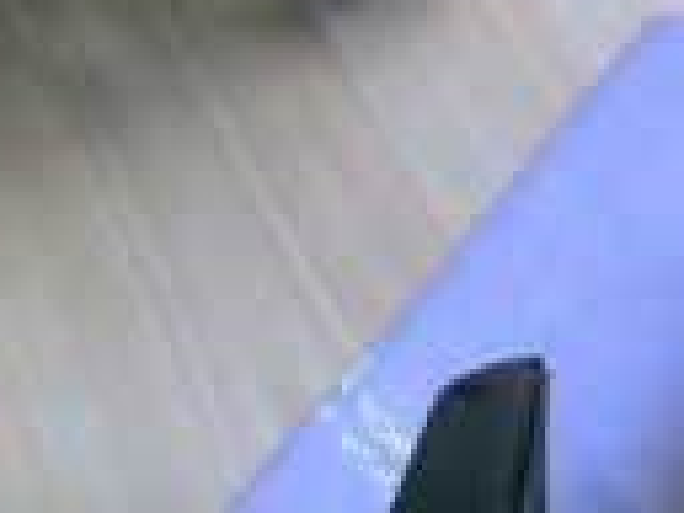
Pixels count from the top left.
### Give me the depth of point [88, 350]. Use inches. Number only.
8.8

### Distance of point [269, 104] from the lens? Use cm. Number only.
21.6

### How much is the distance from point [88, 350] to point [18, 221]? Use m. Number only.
0.035

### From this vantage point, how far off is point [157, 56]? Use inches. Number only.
9.3

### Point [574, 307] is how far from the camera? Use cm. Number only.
13.2

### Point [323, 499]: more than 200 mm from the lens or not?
no

